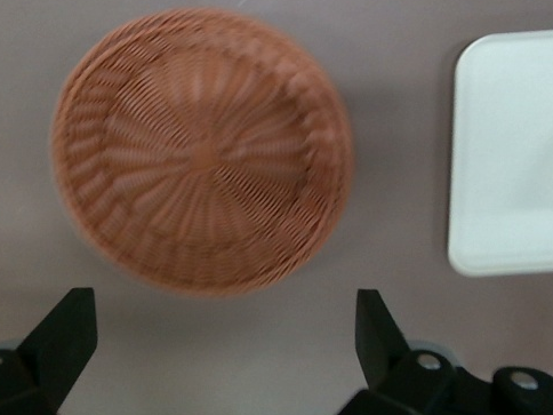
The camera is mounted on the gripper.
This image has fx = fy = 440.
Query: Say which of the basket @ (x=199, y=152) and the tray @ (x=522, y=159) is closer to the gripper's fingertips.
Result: basket
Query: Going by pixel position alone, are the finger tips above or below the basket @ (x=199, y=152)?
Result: below
